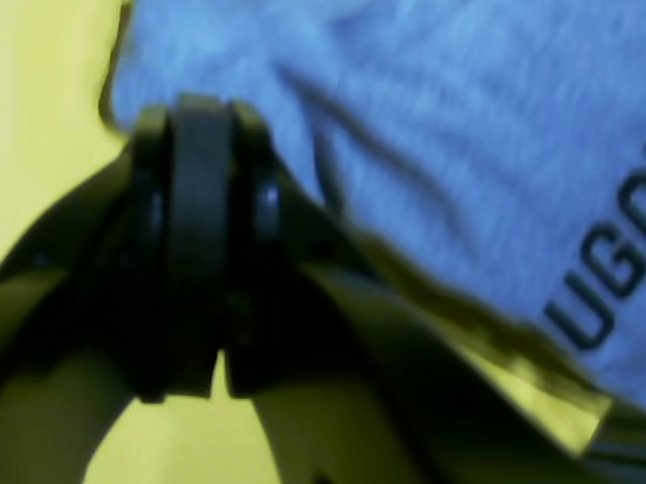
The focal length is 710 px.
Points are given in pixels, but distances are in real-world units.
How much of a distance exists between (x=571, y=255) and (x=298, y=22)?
15.5 cm

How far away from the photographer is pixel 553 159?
13.19 inches

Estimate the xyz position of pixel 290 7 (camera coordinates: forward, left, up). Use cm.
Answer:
(27.4, 1.3, 9.3)

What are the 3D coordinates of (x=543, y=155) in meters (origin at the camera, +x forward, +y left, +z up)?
(0.333, -0.094, 0.039)

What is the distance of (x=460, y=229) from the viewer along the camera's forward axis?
0.30 m

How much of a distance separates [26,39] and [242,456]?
0.15 metres

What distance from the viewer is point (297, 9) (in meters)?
0.28

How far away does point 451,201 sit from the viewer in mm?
298

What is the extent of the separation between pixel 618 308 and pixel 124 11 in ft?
0.80

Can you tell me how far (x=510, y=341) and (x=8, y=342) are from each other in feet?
0.91

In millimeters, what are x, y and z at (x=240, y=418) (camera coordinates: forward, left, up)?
(238, 29, -58)

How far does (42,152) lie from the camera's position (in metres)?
0.21

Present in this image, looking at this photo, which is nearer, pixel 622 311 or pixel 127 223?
pixel 127 223

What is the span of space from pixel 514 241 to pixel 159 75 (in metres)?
0.17

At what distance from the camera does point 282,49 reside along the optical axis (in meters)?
0.27

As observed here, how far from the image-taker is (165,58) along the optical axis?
237 millimetres

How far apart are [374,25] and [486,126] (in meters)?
0.07

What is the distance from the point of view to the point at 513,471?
0.200 feet

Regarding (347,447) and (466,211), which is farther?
(466,211)

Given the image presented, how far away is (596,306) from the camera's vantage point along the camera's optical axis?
33.1cm

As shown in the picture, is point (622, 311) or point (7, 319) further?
point (622, 311)
